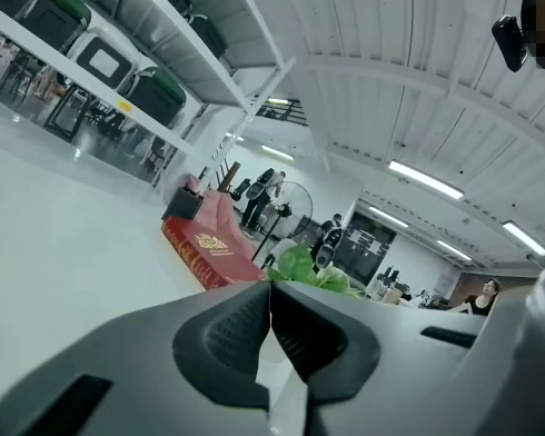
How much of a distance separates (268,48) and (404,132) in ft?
7.752

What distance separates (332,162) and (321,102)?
2056mm

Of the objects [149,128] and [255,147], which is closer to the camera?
[149,128]

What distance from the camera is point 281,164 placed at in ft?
16.617

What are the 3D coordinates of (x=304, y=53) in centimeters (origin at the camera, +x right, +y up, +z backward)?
(42.1, 208.9, -155.1)

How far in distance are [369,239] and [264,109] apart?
19.051 ft

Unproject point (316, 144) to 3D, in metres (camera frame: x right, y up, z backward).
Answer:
(0.941, 1.557, -3.285)

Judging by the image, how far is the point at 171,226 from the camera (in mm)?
403

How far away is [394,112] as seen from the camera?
177.1 centimetres

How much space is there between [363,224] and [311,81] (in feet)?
16.535

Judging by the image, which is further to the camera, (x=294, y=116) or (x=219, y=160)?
(x=294, y=116)

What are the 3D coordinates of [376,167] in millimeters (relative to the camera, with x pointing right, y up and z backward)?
(2155, 1002, -3048)

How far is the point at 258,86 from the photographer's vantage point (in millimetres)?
1345

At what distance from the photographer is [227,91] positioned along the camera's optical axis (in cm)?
84.9

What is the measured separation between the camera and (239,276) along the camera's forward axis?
1.186 feet

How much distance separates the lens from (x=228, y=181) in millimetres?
4408

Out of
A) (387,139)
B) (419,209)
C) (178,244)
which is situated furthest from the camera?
(419,209)

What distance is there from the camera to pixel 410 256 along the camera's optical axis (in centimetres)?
471.1

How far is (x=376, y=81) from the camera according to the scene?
58.81 inches

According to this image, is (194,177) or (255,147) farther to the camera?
(255,147)

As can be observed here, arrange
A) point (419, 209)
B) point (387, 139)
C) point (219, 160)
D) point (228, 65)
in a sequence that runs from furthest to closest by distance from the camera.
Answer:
point (419, 209) > point (387, 139) > point (228, 65) > point (219, 160)

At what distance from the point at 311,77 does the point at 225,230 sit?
2.410 metres

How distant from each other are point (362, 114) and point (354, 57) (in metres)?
0.986
